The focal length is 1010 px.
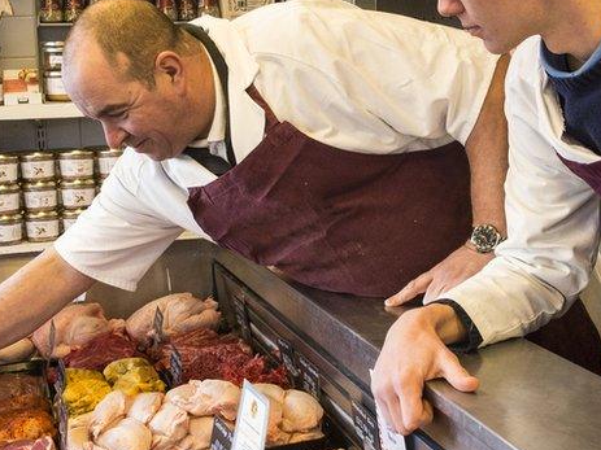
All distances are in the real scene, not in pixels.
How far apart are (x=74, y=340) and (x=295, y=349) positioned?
106 centimetres

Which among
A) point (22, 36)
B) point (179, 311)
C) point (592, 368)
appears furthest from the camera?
point (22, 36)

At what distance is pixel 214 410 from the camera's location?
238cm

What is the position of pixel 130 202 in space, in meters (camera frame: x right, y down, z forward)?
(-0.46, -0.06, 2.77)

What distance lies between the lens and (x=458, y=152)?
2.55 m

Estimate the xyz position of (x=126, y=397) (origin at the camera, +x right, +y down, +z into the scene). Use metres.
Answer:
(-0.45, 0.44, 2.61)

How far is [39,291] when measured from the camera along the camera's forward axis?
9.36 ft

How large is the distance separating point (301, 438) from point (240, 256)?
2.69 ft

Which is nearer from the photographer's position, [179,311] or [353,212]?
[353,212]

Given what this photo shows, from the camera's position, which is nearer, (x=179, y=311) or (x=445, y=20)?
(x=179, y=311)

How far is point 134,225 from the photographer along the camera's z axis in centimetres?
284

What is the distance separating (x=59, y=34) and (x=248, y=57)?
1962mm

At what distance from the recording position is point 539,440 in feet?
4.56

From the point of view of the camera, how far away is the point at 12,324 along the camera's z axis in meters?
2.83

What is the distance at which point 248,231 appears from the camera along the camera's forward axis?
2525 millimetres

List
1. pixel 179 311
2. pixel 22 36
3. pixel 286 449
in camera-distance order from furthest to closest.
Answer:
pixel 22 36
pixel 179 311
pixel 286 449

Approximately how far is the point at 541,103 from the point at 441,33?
0.73 metres

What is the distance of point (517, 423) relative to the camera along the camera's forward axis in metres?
1.46

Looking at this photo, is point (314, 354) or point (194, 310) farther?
point (194, 310)

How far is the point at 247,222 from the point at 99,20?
23.4 inches

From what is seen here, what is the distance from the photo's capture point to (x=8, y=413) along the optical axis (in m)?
2.74

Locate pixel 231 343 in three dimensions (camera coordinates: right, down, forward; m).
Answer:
(-0.20, 0.35, 2.99)

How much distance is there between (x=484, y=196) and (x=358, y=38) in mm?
482
